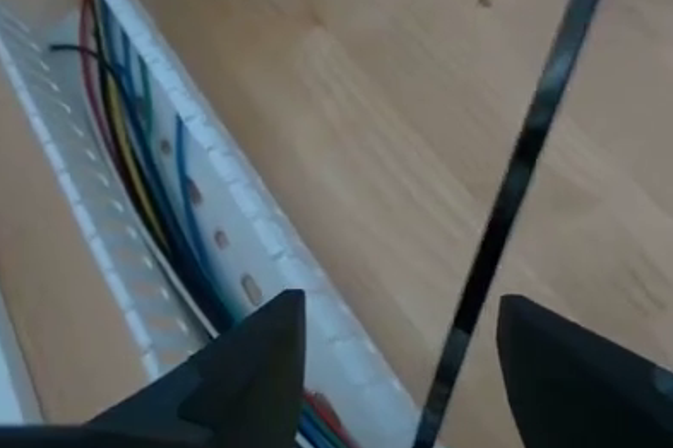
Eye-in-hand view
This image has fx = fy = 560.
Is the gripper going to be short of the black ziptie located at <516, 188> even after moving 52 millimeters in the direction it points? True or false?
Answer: true
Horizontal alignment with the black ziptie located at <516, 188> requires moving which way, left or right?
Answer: right
